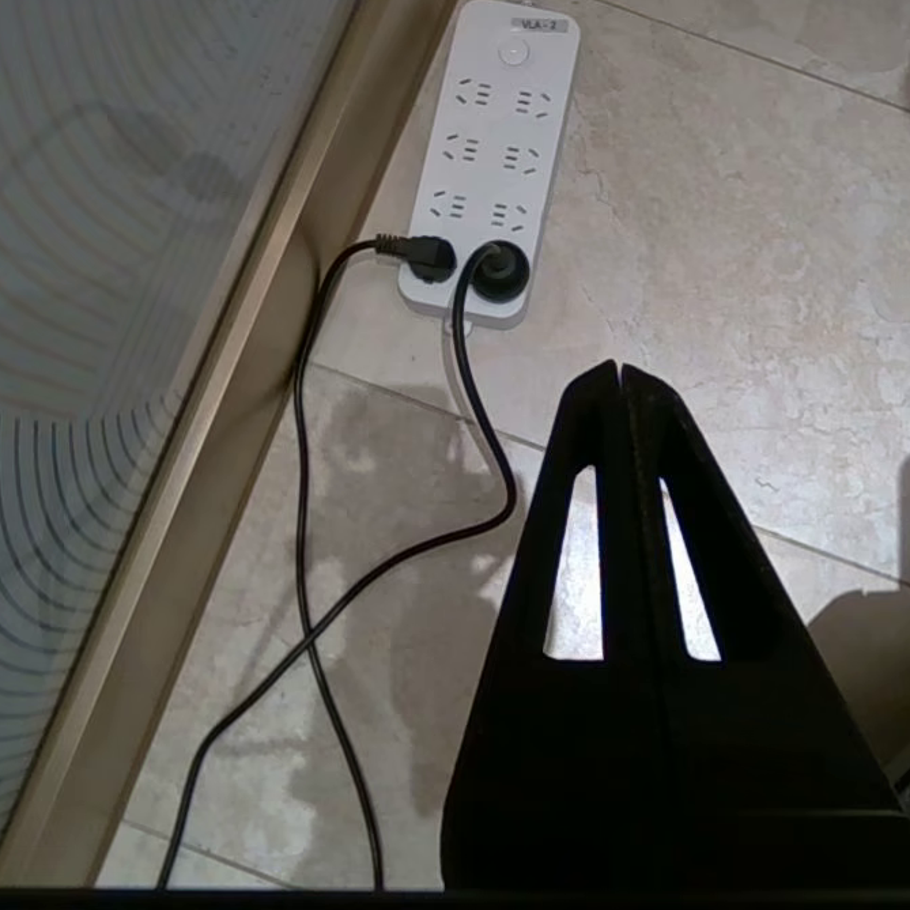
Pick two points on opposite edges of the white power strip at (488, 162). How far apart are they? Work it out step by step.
True size: about 8.7 cm
Opposite edges: (429, 149), (552, 177)
Size in pixels = sqrt((552 - 429)^2 + (177 - 149)^2) = 126 px
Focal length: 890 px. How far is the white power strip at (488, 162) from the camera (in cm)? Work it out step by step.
Depth = focal length * true size / size in pixels = 890 * 8.7 / 126 = 61.5 cm
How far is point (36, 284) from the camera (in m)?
0.343
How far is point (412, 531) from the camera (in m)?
0.602
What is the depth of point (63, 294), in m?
0.361
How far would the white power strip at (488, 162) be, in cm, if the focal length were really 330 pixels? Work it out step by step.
Depth = focal length * true size / size in pixels = 330 * 8.7 / 126 = 22.8 cm
